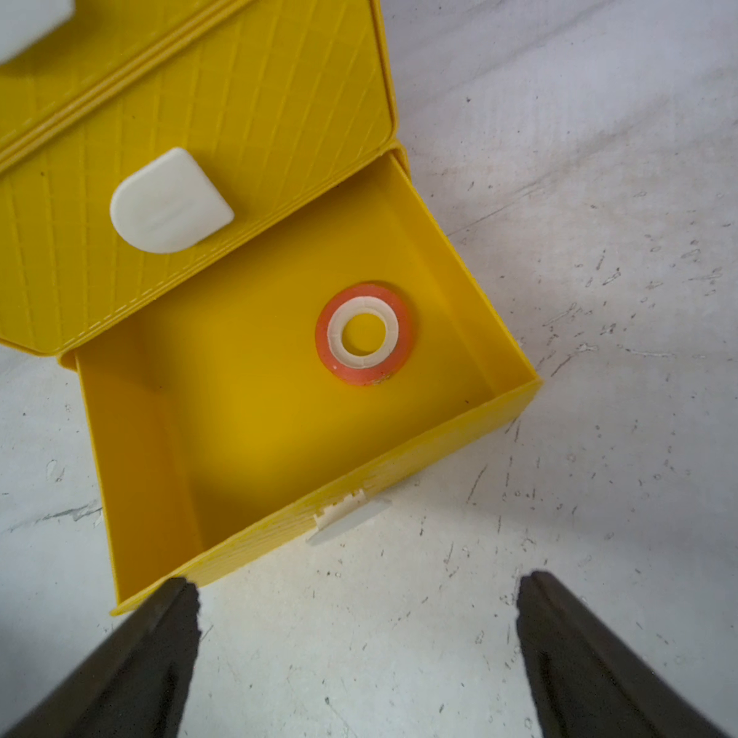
how far to the bottom drawer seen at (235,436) from the fingertips
In cm, please. No need to be exact. Write numbers in words.
Sixteen centimetres.
